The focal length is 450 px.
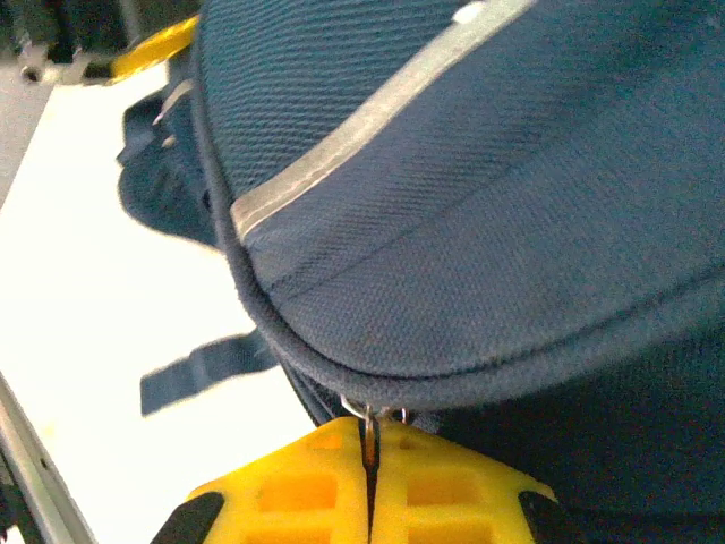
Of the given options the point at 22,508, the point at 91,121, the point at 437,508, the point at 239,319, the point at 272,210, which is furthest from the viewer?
the point at 91,121

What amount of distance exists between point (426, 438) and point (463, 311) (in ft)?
0.091

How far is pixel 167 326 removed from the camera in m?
0.272

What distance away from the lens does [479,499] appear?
0.208 ft

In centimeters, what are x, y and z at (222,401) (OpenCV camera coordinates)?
(-7.3, 6.5, 23.1)

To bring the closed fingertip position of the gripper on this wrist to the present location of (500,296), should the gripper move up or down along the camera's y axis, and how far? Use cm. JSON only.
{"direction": "up", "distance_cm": 3.2}

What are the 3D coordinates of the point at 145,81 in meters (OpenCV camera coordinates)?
(-0.181, -0.163, 0.367)

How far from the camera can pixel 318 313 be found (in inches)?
3.08

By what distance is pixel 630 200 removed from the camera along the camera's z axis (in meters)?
0.062

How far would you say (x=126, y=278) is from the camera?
1.020 feet

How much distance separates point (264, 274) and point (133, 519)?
24.2cm

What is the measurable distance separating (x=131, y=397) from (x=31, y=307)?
19.5 centimetres

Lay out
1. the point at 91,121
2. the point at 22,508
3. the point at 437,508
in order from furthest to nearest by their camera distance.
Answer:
the point at 91,121 > the point at 22,508 > the point at 437,508

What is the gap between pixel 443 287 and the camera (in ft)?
0.231

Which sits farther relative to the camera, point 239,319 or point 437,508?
point 239,319

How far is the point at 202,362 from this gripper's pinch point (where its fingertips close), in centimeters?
17.8

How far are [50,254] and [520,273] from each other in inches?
17.57

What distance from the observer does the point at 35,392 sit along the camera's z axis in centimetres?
34.8

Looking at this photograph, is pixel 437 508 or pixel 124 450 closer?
pixel 437 508

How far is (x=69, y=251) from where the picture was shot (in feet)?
1.224

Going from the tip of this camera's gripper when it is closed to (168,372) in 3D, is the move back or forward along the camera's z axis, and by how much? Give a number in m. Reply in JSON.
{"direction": "forward", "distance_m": 0.168}

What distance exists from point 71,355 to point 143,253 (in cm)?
10.2

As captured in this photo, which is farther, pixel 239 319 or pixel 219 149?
pixel 239 319

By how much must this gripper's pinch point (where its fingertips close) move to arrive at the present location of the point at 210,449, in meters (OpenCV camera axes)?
(-0.079, 0.053, 0.135)

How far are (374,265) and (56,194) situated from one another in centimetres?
45.8

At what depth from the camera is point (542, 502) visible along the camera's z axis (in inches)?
2.40

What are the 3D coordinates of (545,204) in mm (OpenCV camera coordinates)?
(27, -11, 67)
